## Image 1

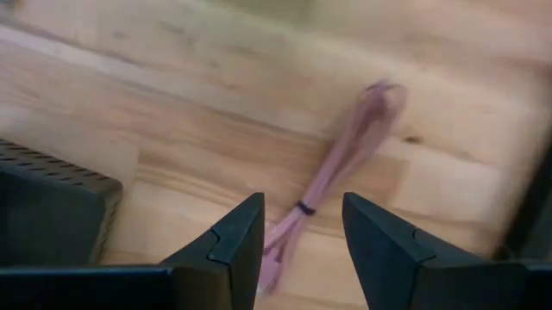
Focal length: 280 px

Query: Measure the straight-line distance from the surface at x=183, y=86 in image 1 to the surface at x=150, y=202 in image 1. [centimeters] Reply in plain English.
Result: A string stretched from the surface at x=183, y=86 in image 1 to the surface at x=150, y=202 in image 1 would measure 8.0 cm.
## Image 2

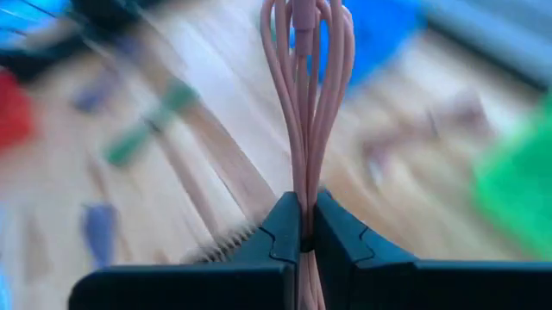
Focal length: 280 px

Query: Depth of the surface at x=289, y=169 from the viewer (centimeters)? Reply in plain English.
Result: The surface at x=289, y=169 sits 35.2 cm from the camera.
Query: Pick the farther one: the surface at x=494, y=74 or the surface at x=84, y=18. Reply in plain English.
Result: From the camera's viewpoint, the farther of the surface at x=494, y=74 and the surface at x=84, y=18 is the surface at x=84, y=18.
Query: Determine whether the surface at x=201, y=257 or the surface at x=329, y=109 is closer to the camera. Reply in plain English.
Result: Comparing how far the surface at x=201, y=257 and the surface at x=329, y=109 are from the camera, the nearer is the surface at x=329, y=109.
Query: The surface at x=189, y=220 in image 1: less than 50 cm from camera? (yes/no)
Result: yes
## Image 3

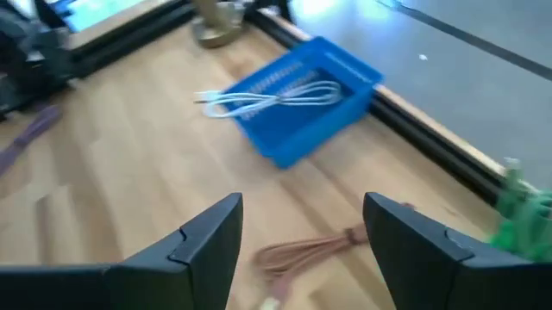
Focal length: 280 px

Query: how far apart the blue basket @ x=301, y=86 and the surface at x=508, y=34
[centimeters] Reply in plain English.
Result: Going straight from the blue basket @ x=301, y=86 to the surface at x=508, y=34 covers 178.0 cm.
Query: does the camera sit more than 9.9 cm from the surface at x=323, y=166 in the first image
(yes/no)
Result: yes
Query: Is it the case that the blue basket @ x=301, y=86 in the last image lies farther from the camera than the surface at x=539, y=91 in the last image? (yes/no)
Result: no
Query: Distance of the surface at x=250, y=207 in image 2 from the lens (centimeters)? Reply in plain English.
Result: The distance from the camera to the surface at x=250, y=207 in image 2 is 33.5 cm.
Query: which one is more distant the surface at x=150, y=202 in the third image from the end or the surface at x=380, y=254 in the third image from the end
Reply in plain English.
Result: Of the two, the surface at x=150, y=202 in the third image from the end and the surface at x=380, y=254 in the third image from the end, the farther is the surface at x=150, y=202 in the third image from the end.
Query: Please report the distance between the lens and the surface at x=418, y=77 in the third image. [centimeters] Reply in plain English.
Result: Along the camera's viewing axis, the surface at x=418, y=77 in the third image is 146.0 cm out.
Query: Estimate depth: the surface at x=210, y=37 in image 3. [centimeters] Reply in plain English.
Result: Seen from the camera, the surface at x=210, y=37 in image 3 lies at a depth of 46.6 cm.
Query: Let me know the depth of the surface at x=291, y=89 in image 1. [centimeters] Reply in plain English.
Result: The distance between the lens and the surface at x=291, y=89 in image 1 is 17.6 cm.
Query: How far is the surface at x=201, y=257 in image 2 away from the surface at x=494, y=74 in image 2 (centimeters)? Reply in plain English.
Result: The estimated distance from the surface at x=494, y=74 in image 2 to the surface at x=201, y=257 in image 2 is 43.9 cm.
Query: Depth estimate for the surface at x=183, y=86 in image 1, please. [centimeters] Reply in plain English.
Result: The surface at x=183, y=86 in image 1 appears at a camera distance of 17.1 cm.
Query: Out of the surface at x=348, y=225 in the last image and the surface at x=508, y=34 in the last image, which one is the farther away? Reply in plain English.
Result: Of the surface at x=348, y=225 in the last image and the surface at x=508, y=34 in the last image, the one sitting further away is the surface at x=508, y=34 in the last image.
